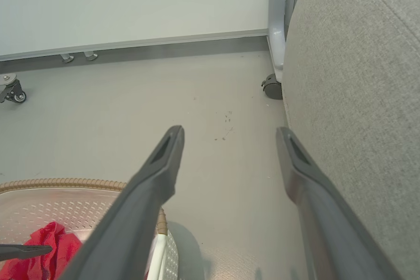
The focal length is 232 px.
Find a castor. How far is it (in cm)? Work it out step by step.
Location: (273, 87)
Edge pixels: (266, 78), (279, 99)
Span in pixels = √((279 - 266)² + (99 - 78)²) = 25 px
Real span ≈ 5.9 cm
Distance = focal length · real span / span in pixels = 232 · 5.9 / 25 = 54.8 cm
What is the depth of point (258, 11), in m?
0.59
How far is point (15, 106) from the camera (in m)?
0.66
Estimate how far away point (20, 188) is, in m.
0.31
